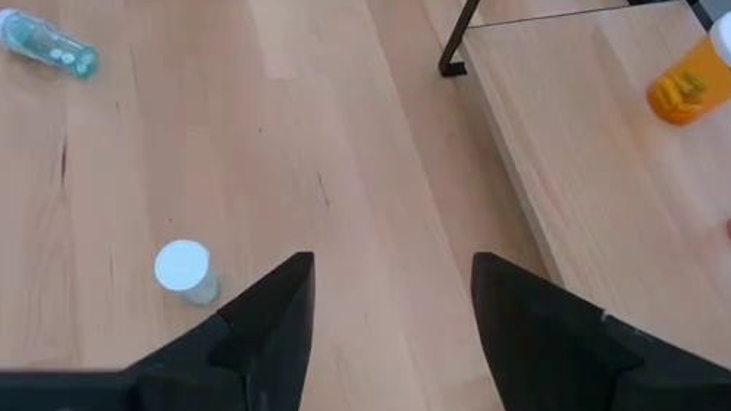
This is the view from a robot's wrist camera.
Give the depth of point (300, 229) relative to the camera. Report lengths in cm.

31.5 cm

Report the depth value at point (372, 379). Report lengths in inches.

11.3 in

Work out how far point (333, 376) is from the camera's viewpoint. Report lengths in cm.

28.5 cm

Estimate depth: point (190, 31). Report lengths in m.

0.358 m

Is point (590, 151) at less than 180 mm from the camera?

no

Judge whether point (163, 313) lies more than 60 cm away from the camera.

no

